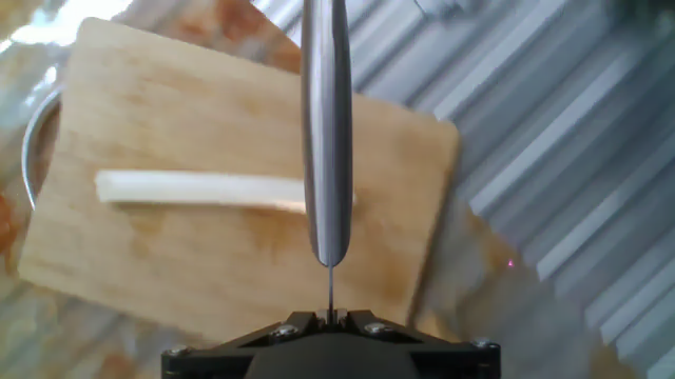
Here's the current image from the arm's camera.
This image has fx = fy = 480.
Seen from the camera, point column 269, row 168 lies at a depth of 0.38 metres.
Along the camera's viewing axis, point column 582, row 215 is 0.41 metres out.
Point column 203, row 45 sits 0.41 metres from the camera.
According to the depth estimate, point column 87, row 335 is 0.37 metres from the camera.
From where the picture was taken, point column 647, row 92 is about 0.41 metres away.
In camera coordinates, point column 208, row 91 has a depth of 0.39 metres.
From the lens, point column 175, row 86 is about 0.39 metres away.
